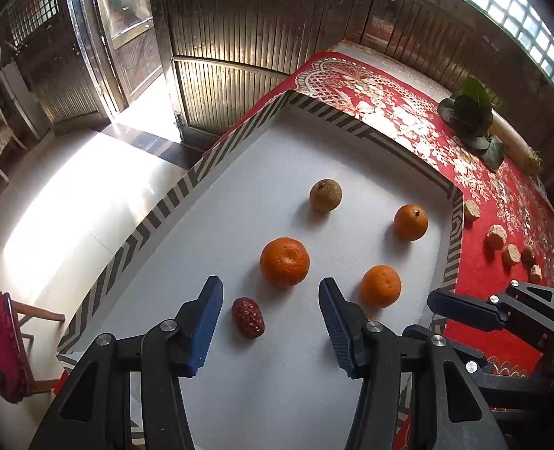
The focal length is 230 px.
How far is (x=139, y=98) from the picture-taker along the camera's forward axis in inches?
57.88

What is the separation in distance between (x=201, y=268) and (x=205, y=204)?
0.055m

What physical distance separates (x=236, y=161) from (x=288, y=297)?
132mm

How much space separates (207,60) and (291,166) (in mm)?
840

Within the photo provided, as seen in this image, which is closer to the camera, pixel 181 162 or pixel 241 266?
pixel 241 266

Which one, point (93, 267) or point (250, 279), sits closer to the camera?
point (250, 279)

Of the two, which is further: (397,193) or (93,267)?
(93,267)

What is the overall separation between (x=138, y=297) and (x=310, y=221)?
15.1 centimetres

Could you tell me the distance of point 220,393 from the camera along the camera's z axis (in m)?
0.124

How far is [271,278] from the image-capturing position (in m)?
0.145

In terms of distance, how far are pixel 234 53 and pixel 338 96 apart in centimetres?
63.5

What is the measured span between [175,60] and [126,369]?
3.641 ft

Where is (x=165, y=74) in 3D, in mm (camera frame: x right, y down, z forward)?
(-531, -731, 832)

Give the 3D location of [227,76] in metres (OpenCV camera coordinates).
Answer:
(-0.194, -0.599, 0.769)

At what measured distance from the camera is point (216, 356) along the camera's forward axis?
0.136 m

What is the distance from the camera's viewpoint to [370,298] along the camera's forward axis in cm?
14.9

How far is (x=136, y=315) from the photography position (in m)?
0.139

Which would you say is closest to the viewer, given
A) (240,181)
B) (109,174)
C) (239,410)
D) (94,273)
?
(239,410)

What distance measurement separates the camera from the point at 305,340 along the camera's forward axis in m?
0.147

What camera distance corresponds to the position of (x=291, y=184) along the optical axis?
20.4cm

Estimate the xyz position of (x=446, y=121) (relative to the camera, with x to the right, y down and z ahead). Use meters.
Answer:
(0.315, -0.192, 0.306)

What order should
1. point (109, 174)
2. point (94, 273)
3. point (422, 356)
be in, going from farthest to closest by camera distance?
1. point (109, 174)
2. point (94, 273)
3. point (422, 356)

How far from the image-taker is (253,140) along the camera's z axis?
0.718 ft
